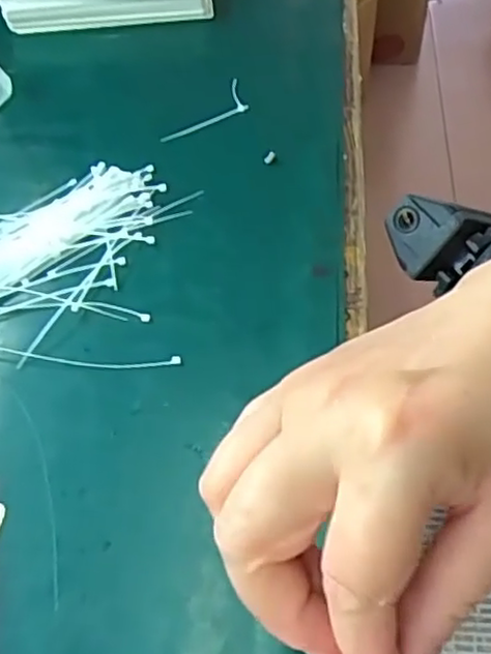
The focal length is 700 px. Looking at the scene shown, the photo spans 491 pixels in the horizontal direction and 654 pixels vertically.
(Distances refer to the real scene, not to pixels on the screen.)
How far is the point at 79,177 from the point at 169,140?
7.2cm

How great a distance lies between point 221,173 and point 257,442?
1.021 feet

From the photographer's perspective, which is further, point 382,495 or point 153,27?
point 153,27

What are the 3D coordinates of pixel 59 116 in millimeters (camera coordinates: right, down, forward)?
(-144, -164, 536)

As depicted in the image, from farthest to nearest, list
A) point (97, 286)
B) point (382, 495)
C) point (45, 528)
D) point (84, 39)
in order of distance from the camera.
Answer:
point (84, 39)
point (97, 286)
point (45, 528)
point (382, 495)

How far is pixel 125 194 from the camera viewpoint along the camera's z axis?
463mm

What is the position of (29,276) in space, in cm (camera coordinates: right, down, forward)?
(-13.2, -3.1, 42.8)

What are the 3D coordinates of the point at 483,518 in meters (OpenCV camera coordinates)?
(0.064, 0.052, 0.191)

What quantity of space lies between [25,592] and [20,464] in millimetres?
65

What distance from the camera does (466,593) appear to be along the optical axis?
0.19 meters

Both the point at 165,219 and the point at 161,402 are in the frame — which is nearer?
the point at 161,402

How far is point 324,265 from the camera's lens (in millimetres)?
427

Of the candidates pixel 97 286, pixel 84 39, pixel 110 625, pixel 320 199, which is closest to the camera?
pixel 110 625

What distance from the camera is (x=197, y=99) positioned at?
539 mm

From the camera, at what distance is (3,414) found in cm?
37.7

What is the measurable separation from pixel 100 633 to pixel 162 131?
0.35 metres

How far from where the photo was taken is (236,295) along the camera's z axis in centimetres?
41.2

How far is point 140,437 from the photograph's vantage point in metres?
0.36

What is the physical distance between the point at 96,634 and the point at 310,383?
0.17m

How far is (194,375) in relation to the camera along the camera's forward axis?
382 millimetres

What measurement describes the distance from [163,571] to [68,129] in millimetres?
344

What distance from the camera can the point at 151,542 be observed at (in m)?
0.33

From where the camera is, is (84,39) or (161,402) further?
(84,39)
